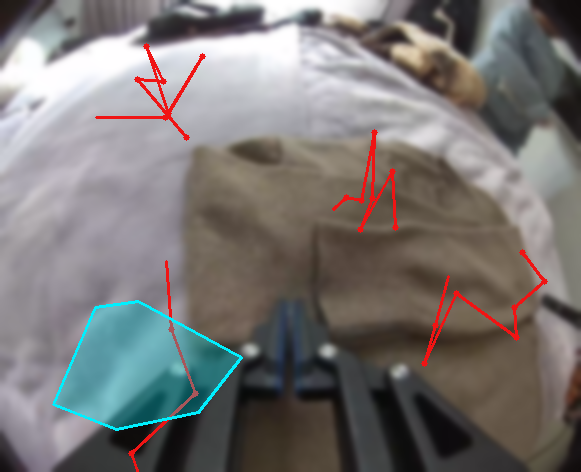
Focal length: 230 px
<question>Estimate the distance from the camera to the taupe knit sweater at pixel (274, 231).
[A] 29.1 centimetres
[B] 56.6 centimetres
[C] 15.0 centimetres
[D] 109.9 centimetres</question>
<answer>[C]</answer>
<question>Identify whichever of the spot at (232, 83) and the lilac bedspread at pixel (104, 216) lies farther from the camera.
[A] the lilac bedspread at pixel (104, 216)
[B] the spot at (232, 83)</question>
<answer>[B]</answer>
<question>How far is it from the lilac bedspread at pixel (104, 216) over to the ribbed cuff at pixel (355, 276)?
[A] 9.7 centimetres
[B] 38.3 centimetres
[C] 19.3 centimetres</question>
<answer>[C]</answer>
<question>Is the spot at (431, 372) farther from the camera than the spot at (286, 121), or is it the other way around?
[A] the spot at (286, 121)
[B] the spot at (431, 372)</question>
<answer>[A]</answer>
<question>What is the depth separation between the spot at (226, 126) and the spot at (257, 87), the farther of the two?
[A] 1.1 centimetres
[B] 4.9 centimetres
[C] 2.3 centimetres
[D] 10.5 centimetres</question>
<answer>[B]</answer>
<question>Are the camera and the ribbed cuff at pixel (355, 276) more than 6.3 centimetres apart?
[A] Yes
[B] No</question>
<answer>[A]</answer>
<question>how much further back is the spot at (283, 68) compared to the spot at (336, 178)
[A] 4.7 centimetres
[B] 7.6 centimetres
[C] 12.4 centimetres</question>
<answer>[C]</answer>
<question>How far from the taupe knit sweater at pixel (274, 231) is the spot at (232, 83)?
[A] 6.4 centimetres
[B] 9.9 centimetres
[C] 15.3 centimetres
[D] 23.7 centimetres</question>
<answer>[D]</answer>
